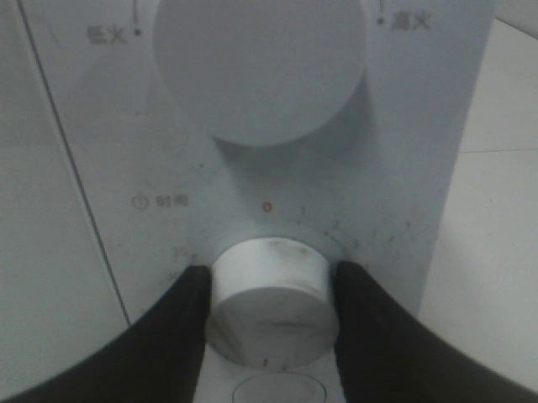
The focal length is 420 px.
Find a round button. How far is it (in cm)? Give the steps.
Position in the image: (258, 71)
Opposite edges: (160, 73), (361, 73)
Size in the image = 361 - 160 = 201 px
Actual size ≈ 3.5 cm
Depth = focal length * actual size / size in the image = 420 * 3.5 / 201 = 7.3 cm
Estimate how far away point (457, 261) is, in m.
0.282
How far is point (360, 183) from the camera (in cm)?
10.6
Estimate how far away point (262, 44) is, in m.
0.070
